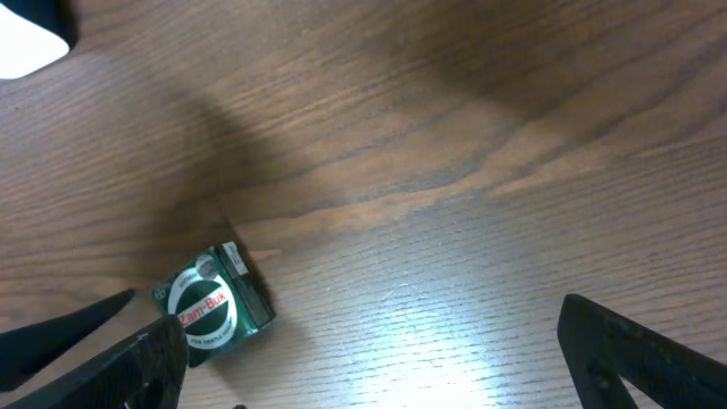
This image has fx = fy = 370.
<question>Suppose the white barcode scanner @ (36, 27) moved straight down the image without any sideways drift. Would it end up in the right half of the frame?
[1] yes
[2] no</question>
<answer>[2] no</answer>
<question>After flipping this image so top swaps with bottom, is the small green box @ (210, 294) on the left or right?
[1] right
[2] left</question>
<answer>[2] left</answer>
